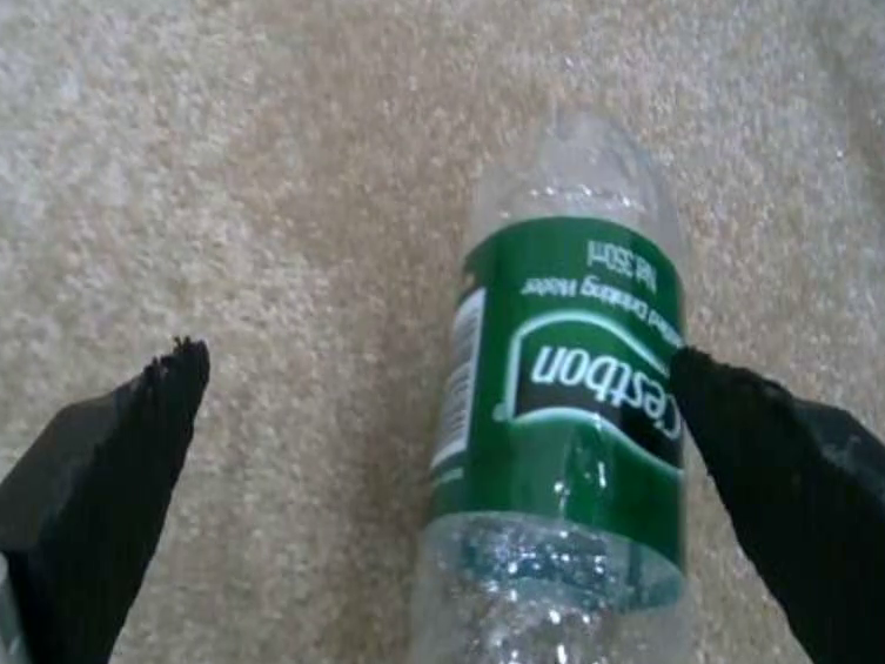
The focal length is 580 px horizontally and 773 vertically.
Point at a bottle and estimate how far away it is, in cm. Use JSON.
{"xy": [549, 623], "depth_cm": 10.7}
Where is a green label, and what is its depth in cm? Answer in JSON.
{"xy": [561, 420], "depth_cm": 11.4}
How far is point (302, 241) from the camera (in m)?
0.19
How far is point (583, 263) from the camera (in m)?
0.12
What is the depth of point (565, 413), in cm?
11.5
